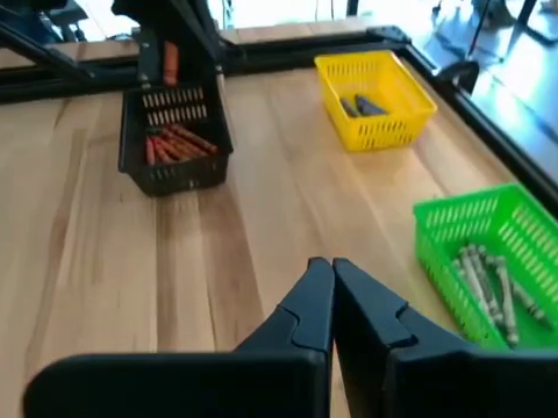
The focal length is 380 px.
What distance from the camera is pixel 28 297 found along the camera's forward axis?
340mm

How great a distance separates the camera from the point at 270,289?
33.8cm

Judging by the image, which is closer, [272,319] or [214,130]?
[272,319]

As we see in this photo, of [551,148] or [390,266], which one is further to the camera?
[551,148]

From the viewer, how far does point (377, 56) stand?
51.9 cm

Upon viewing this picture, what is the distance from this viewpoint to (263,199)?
0.41 metres

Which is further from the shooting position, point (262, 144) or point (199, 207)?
point (262, 144)

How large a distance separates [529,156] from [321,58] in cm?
28.9

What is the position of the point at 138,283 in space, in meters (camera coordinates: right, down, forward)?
(-0.126, 0.067, 0.346)

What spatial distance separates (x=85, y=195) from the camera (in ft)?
1.39

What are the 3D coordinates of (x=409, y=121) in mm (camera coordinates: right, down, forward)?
(153, -102, 430)

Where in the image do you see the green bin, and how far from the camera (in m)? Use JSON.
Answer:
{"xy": [526, 269], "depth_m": 0.331}

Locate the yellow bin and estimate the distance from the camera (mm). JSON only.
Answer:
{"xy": [373, 101], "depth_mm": 540}

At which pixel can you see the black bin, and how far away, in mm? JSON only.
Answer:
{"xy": [173, 146], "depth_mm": 466}

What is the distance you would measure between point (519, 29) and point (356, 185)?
3155mm

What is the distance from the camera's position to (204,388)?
3.5 cm

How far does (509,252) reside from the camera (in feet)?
1.14

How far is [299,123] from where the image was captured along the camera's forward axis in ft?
1.66

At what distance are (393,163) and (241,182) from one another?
0.603 ft

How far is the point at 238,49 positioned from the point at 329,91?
21.8 cm
